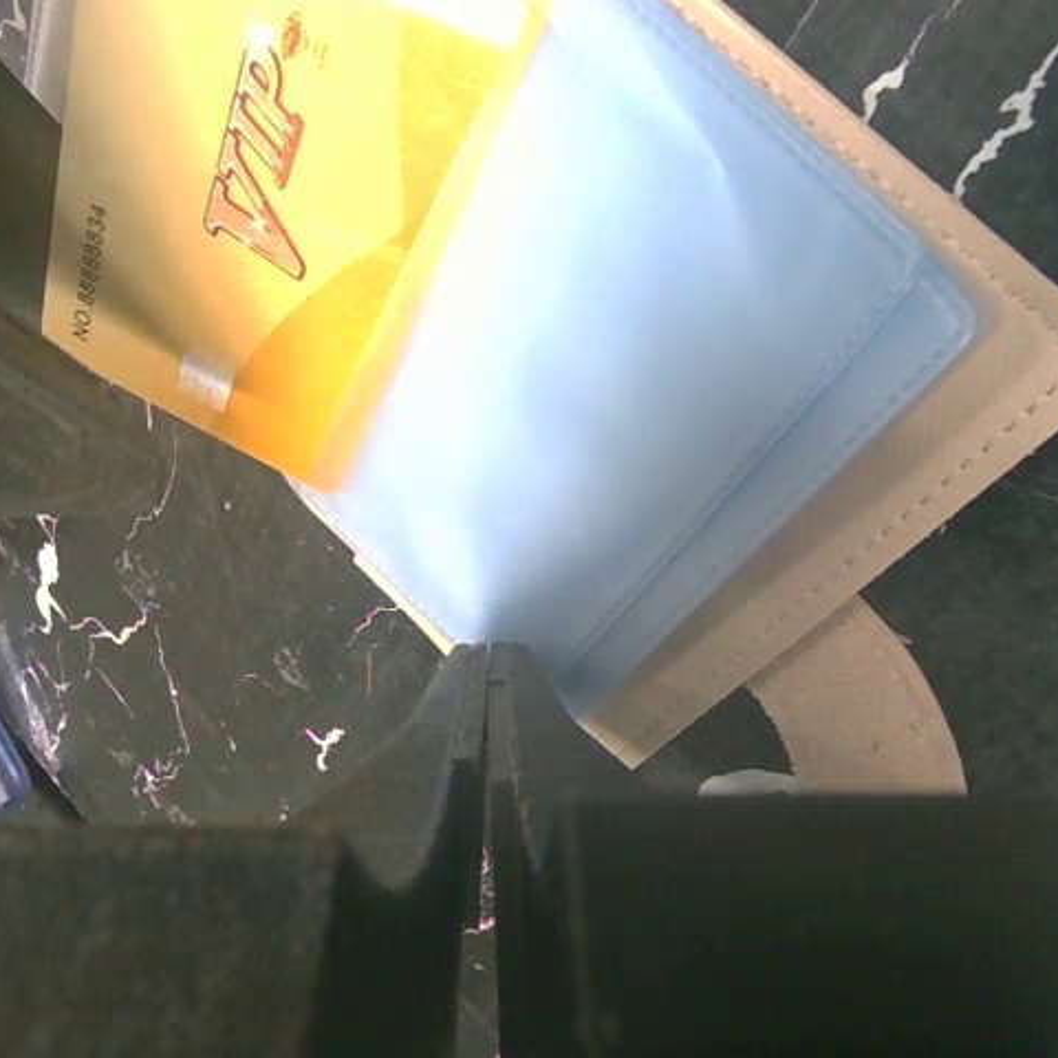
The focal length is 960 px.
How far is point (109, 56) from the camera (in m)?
0.120
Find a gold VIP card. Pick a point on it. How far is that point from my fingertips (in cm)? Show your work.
Where the fingertips would meet: at (451, 652), depth ≈ 14.9 cm
Gold VIP card: at (270, 153), depth ≈ 12.2 cm
Ahead = object depth − fingertip depth = 12.2 − 14.9 = -2.7 cm
Right of the fingertips ≈ -2.2 cm
Down from the fingertips ≈ -6.7 cm
Distance = √(ahead² + right² + down²) = √((-2.7)² + (-2.2)² + (-6.7)²) = 7.6 cm
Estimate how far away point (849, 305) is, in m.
0.099
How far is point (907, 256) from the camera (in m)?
0.094
